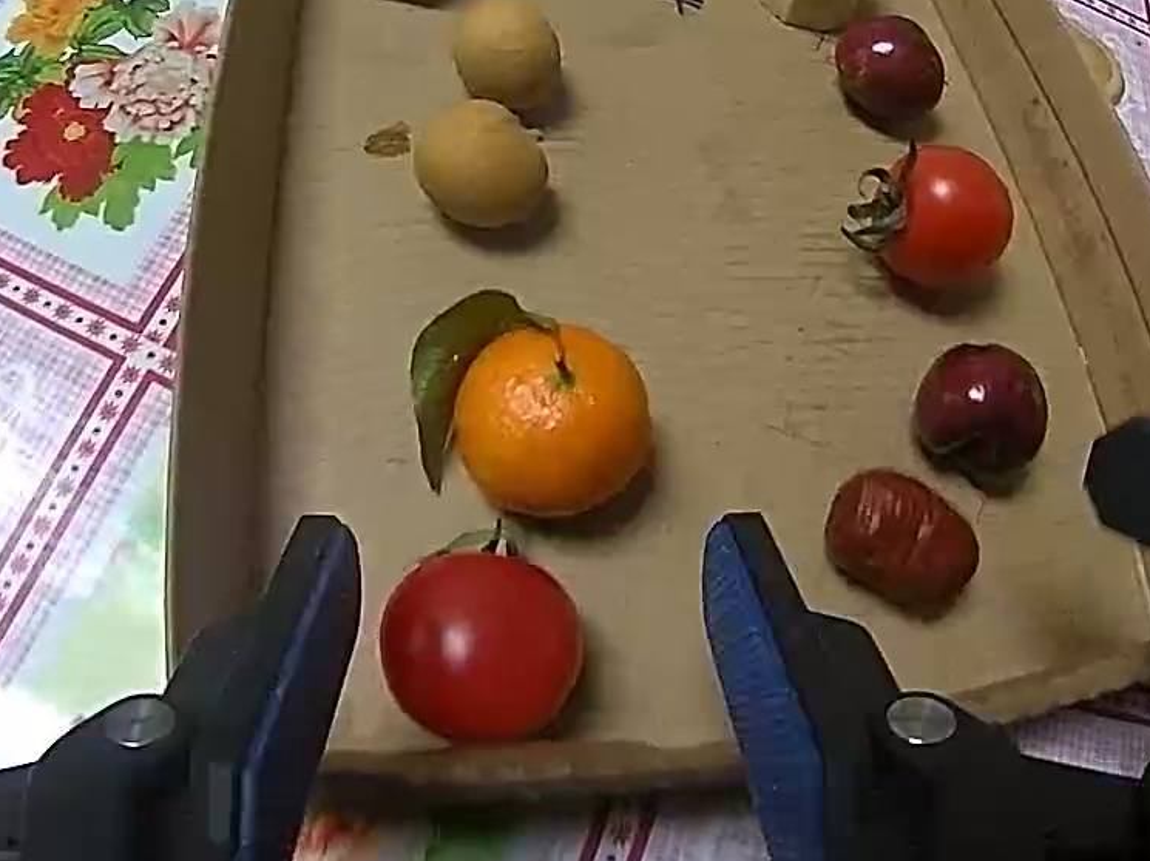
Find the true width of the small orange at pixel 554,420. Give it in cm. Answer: About 3.3 cm
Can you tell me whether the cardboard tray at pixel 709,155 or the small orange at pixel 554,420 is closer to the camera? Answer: The small orange
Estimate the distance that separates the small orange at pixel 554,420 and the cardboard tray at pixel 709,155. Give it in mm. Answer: About 97 mm
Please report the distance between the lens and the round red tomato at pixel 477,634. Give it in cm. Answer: About 13.6 cm
